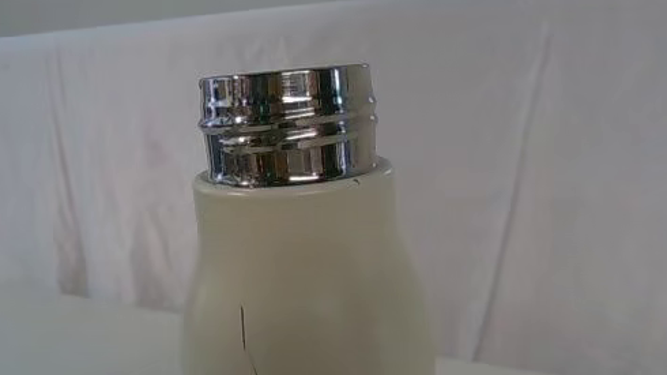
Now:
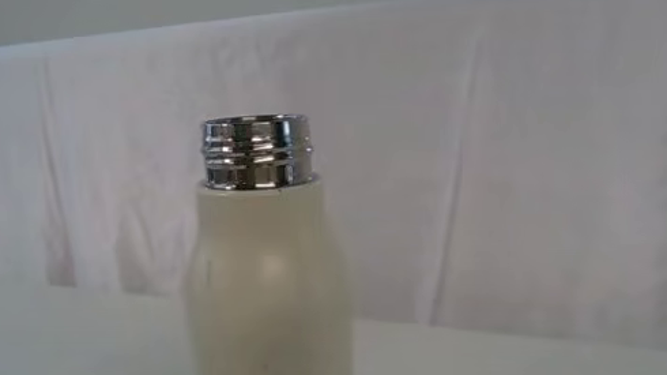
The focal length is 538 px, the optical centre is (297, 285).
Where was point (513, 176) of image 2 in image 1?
[579, 196]
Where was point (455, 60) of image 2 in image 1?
[518, 62]
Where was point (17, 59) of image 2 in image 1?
[29, 50]
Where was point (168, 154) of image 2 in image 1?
[188, 158]
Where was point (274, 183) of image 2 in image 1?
moved
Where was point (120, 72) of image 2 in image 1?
[138, 67]
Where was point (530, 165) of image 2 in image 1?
[600, 185]
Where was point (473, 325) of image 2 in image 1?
[522, 360]
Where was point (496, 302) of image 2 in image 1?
[550, 336]
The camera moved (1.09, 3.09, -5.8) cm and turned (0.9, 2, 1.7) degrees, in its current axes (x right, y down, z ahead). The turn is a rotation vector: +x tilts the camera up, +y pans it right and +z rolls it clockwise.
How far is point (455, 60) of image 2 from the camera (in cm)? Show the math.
Same point in image 1: (518, 62)
Lens distortion: small
With the camera's turn undone = (518, 62) rotated by (-0.9, -2, -1.7) degrees = (489, 69)
Shift in x = 489 - 455 = 34 px
Pixels from centre = 489 - 297 = 192 px
Depth = (focal length × move right - pixels from centre × move ahead) / shift = (538 × 1.09 - 192 × (-5.8)) / 34 = (586.42 - (-1113.6)) / 34 = 1700.02 / 34 = 50.0 cm
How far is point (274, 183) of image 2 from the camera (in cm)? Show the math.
Same point in image 1: it moved, so can't triangulate
Depth ≈ 17.7 cm
